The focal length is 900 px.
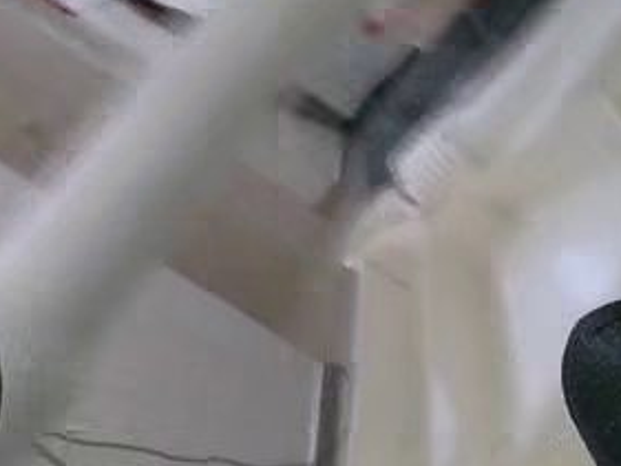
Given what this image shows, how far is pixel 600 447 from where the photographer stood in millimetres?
95

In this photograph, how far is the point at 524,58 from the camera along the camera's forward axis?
0.460 metres

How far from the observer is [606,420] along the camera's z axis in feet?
0.304

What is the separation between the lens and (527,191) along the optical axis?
42.7 cm

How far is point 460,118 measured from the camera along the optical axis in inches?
19.15
